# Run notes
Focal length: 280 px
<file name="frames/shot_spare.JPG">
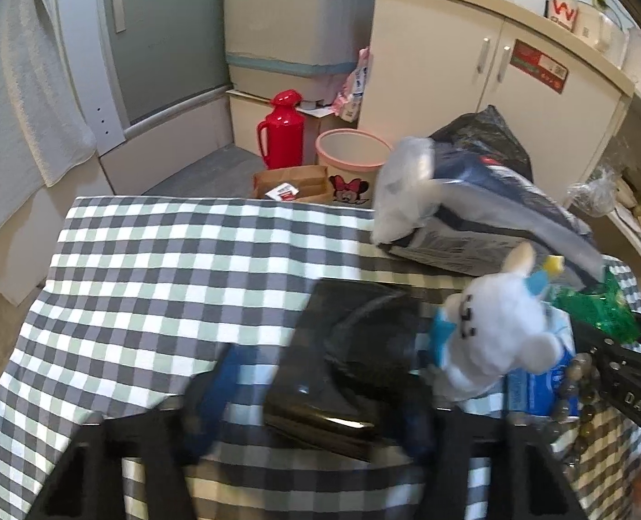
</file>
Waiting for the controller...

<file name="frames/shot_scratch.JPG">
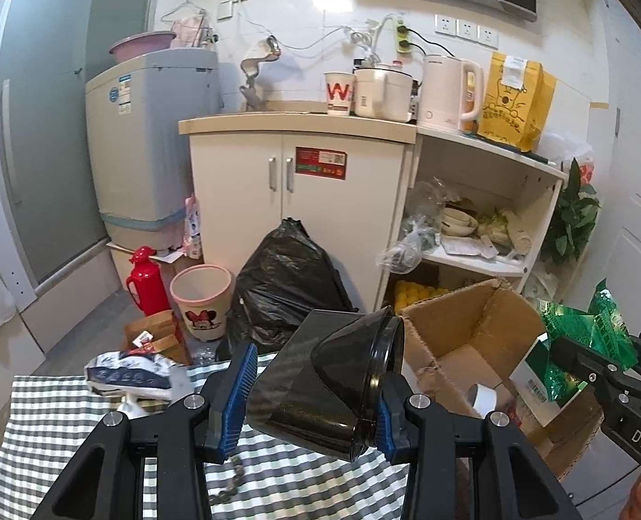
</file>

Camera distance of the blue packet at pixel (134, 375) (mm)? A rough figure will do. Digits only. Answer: 229
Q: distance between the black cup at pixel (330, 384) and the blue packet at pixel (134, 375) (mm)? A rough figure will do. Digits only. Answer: 256
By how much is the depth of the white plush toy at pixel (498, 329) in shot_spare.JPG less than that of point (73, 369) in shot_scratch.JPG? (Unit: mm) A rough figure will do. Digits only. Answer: 666
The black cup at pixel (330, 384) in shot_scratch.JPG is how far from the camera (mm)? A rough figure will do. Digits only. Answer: 88
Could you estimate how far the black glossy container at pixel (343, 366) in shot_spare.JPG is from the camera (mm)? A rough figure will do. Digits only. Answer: 93
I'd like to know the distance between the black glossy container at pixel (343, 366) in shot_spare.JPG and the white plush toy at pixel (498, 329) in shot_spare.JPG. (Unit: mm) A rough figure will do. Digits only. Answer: 61
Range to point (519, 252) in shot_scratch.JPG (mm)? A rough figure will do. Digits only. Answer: 765
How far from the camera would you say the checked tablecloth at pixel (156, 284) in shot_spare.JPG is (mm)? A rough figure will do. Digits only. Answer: 132
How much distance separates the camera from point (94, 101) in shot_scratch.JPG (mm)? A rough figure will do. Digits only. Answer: 700
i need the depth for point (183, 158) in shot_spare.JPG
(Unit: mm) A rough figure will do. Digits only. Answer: 1032
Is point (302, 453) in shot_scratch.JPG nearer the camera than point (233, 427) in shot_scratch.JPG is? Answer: no
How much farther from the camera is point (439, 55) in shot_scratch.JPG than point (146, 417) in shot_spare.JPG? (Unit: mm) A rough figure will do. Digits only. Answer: 524
